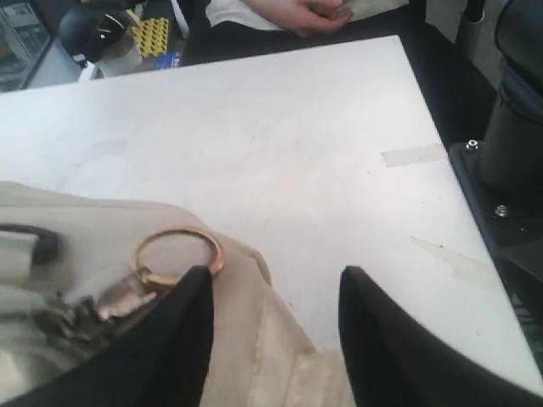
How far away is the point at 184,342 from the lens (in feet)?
0.28

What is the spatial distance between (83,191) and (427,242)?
1.153ft

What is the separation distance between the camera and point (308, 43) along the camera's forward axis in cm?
63.7

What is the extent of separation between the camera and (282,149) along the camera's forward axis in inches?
17.20

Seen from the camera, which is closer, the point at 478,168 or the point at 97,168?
the point at 478,168

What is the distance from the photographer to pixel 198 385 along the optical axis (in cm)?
10.2

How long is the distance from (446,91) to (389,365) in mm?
474

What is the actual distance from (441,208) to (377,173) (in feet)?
0.21

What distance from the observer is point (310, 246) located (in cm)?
35.4

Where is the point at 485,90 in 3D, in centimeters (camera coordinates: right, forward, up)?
(25.9, 50.6, 11.3)

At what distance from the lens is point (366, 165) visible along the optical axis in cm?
40.1

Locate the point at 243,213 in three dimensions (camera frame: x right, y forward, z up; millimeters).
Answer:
(-25, 391, -27)

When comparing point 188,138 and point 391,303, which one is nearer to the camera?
point 391,303

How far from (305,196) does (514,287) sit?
17.9cm

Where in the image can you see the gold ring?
[214, 253]

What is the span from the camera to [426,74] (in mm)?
522

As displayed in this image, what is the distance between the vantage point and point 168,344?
7.8 centimetres

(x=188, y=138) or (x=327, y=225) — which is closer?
(x=327, y=225)
